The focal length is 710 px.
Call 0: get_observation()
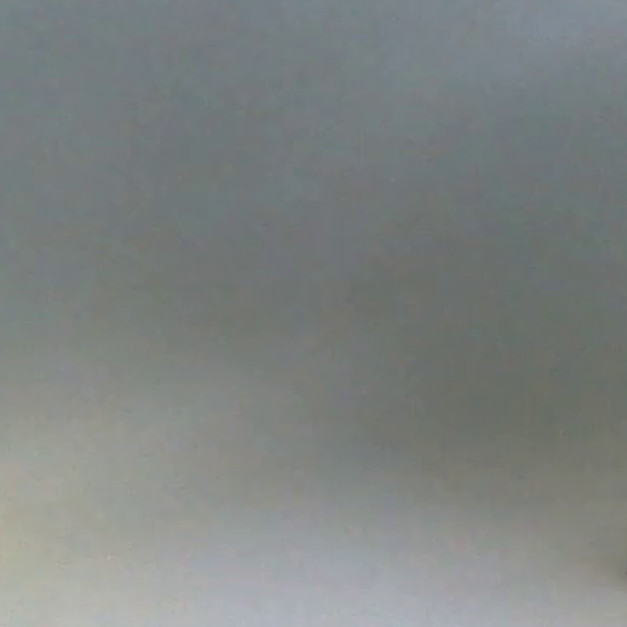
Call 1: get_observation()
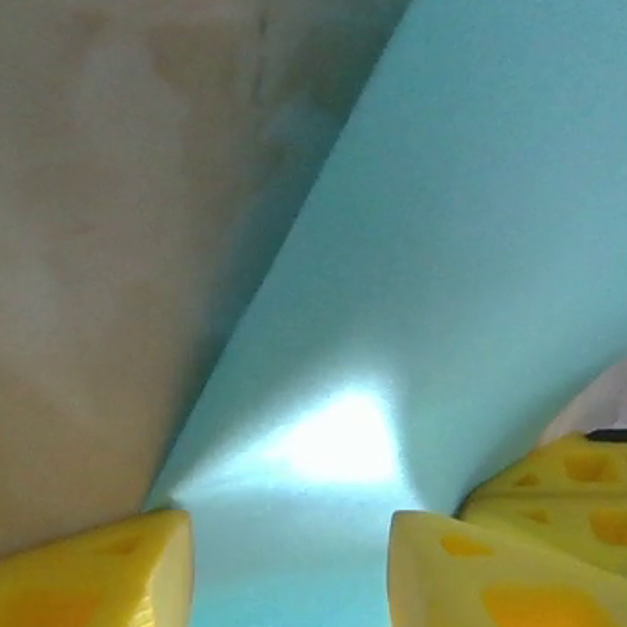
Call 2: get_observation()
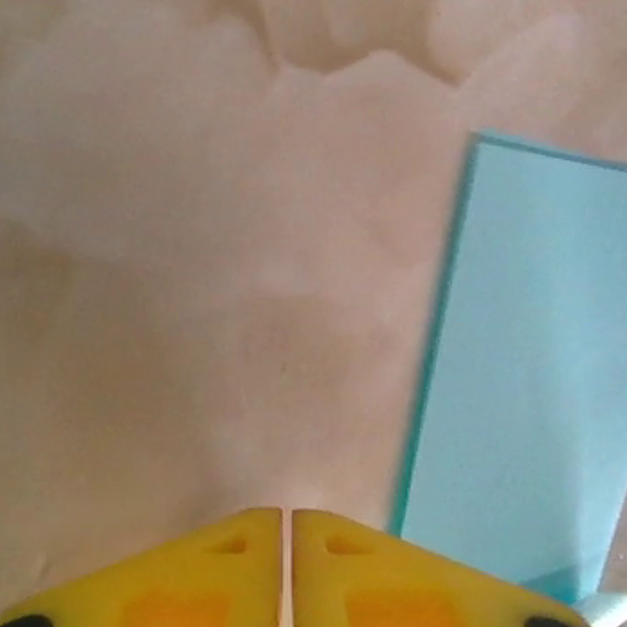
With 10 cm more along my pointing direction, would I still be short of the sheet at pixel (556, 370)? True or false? False
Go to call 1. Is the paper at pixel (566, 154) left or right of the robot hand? Confirmed: right.
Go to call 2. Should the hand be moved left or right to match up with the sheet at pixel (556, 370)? Right, that's it.
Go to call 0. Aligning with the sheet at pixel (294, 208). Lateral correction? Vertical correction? Jog 0.0 cm right and 4.7 cm up.
